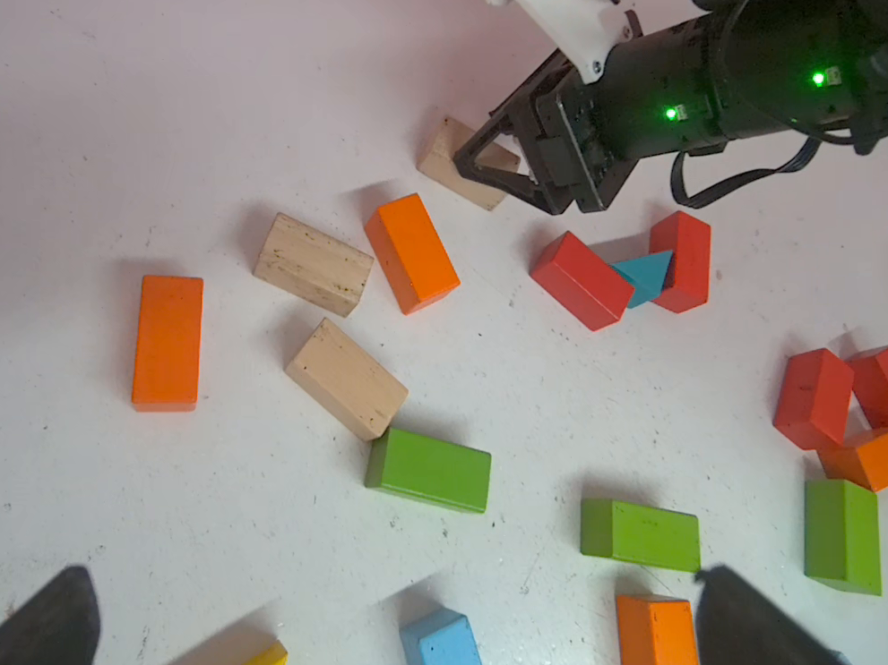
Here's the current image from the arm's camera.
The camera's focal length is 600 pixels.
In the gripper frame, the orange brick at <656, 621>'s up/down displacement from the approach line is 224 mm down.
Seen from the wrist camera, the orange block at <417, 267> is offset from the fingertips by 17 mm right.
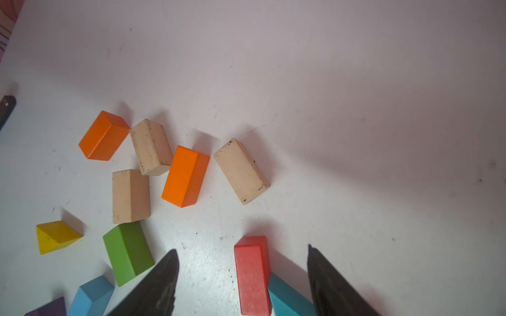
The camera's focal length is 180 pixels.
Seen from the wrist camera, the red block at <250, 249> is offset from the fingertips by 3 mm right.
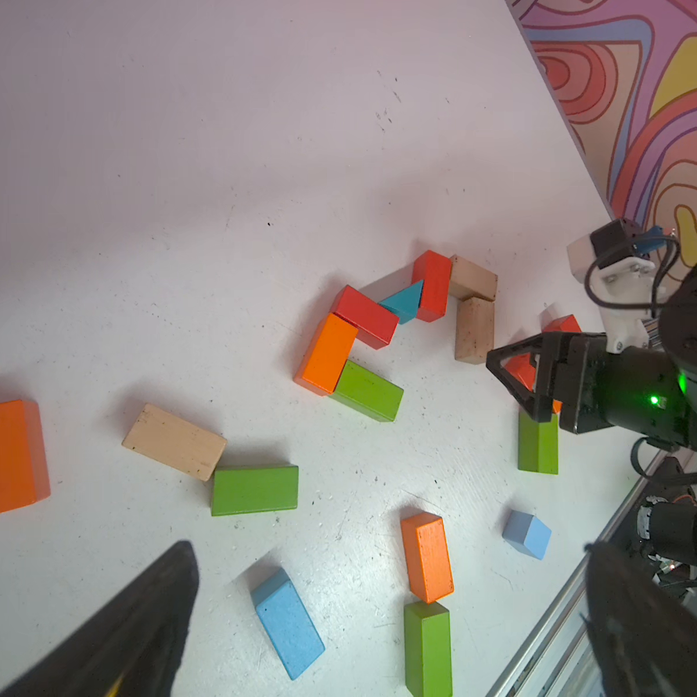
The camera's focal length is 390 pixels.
Seen from the wrist camera, the light blue block at <276, 599> is offset from the fingertips by 77 mm left.
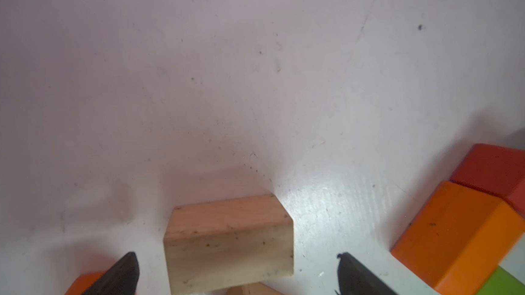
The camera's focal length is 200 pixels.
Seen from the wrist camera, the orange brick at <465, 230> is offset from the fingertips by 133 mm right.
